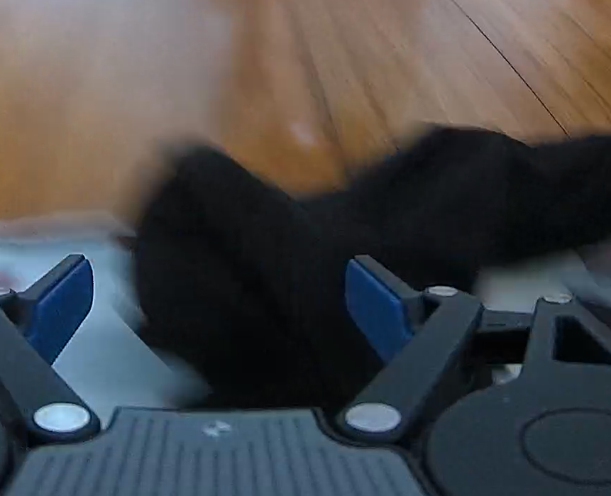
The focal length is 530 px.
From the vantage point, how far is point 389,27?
84.5 cm

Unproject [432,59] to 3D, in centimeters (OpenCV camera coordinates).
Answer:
(20.9, -28.9, 78.6)

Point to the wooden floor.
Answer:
(138, 44)

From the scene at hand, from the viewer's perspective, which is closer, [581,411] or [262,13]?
[581,411]

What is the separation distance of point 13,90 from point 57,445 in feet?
2.389

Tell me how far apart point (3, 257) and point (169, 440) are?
480 mm

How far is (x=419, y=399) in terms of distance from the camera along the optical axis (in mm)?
74

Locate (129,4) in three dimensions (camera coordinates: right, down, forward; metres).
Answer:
(-0.306, -0.430, 0.832)

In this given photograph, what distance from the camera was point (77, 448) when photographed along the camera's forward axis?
0.189ft

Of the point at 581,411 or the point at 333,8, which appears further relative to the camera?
the point at 333,8

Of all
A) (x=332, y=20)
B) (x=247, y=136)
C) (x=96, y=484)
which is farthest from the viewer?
(x=332, y=20)

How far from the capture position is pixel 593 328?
9.1 centimetres

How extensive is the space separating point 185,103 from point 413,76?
0.336m

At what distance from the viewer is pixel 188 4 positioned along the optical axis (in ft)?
2.781

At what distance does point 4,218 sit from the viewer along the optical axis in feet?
1.601

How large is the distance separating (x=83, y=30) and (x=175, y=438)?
0.868 meters

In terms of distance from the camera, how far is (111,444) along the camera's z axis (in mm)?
59

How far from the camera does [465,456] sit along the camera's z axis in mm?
61
